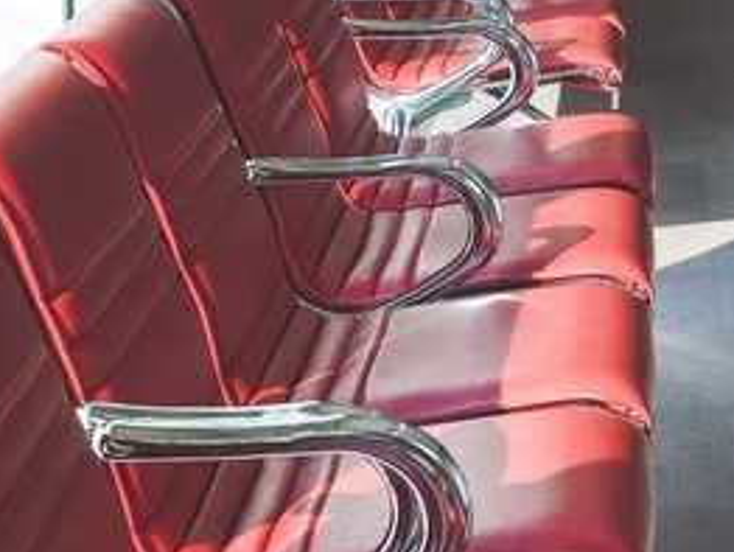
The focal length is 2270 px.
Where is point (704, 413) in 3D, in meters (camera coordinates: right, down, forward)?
(0.60, 0.24, 3.99)

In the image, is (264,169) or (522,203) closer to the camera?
(264,169)

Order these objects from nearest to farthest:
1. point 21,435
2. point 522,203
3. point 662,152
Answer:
point 21,435
point 522,203
point 662,152

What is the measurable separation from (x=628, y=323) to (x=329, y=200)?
583mm

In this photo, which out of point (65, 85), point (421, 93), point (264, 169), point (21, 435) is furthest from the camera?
point (421, 93)

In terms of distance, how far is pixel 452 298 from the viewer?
316 centimetres

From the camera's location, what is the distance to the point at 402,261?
128 inches

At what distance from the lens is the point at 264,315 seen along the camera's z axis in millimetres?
2832

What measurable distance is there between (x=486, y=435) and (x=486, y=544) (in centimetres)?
29

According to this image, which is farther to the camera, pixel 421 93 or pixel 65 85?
pixel 421 93

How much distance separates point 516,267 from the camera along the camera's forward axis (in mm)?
3220

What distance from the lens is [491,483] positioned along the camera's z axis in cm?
244

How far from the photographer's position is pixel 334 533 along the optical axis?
2363 millimetres

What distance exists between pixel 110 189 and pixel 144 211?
117 mm

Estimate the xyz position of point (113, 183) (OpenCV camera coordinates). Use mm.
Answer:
(-245, -89, 2231)

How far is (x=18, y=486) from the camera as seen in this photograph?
1.74m

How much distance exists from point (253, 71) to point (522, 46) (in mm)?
1314

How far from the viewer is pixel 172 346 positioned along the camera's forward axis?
7.77ft

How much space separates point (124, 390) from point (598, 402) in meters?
0.68

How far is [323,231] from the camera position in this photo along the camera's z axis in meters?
3.22

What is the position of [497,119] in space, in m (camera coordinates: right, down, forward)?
(0.24, -0.29, 4.27)

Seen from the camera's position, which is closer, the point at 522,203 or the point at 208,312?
the point at 208,312

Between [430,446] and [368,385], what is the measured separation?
724 millimetres
